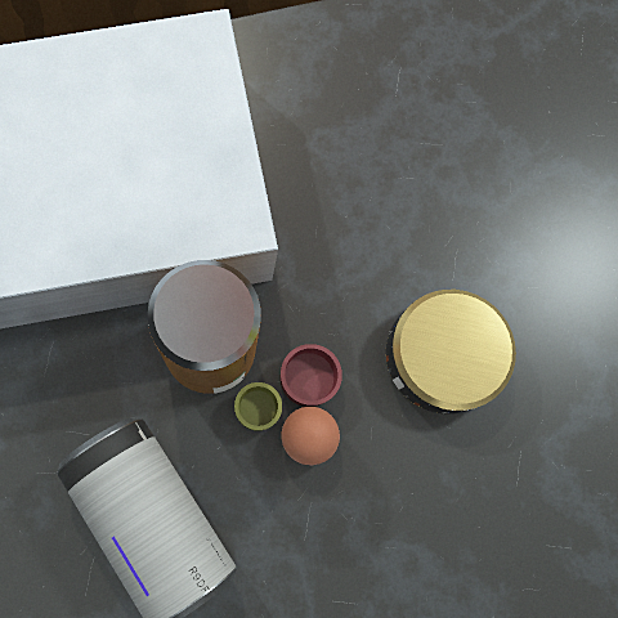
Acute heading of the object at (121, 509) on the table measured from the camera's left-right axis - 55°
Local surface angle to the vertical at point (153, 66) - 90°
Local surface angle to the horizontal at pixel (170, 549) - 12°
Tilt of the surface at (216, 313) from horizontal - 0°
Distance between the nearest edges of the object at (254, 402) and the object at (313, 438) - 0.2 in
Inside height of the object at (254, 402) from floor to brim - 0.7 in
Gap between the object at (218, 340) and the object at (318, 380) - 0.8 in
